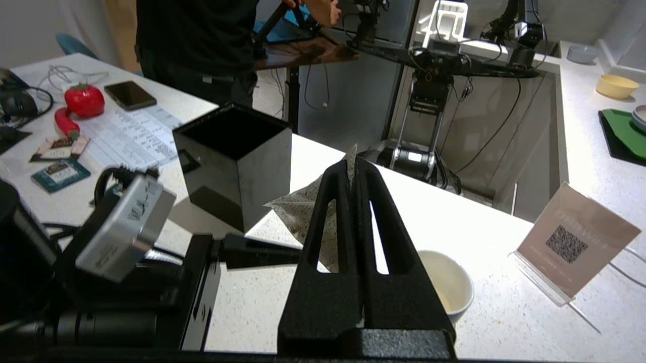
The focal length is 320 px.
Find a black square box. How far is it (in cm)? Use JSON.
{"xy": [233, 161], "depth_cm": 44.6}
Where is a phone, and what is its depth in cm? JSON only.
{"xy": [130, 95], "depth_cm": 86.6}
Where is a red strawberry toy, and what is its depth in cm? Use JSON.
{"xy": [84, 99], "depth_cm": 75.4}
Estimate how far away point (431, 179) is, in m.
1.509
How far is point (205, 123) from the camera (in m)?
0.533
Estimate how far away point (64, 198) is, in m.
0.581
